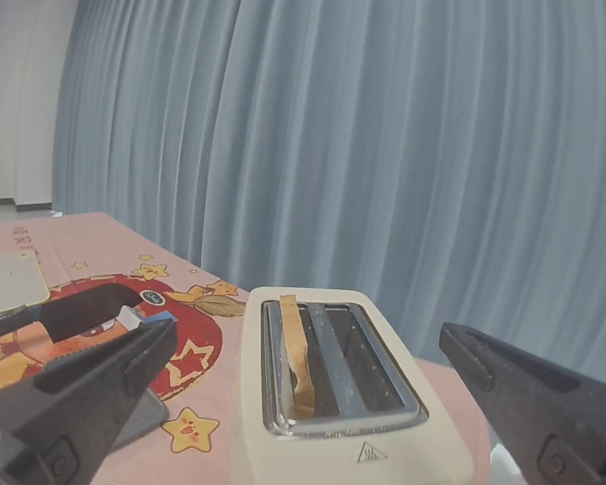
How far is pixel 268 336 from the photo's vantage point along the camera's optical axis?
0.229 metres

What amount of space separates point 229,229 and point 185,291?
74.9 cm

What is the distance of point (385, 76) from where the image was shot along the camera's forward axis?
2.683 feet

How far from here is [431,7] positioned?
67.5cm

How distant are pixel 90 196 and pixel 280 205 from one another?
2.003 meters

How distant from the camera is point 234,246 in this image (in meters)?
1.272

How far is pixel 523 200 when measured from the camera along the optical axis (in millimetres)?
713

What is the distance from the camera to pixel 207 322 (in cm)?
47.8

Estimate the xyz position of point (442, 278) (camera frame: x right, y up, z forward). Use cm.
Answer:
(44.5, -12.6, 85.8)

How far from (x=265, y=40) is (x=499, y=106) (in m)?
0.979

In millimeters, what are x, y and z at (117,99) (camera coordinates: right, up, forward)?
(-1356, 975, 1633)

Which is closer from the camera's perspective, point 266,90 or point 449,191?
point 449,191

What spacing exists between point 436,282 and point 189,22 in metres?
1.720

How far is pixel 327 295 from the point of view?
0.299m

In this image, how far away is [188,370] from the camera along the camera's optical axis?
1.198ft

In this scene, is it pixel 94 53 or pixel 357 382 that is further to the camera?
pixel 94 53

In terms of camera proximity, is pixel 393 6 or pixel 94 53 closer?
pixel 393 6
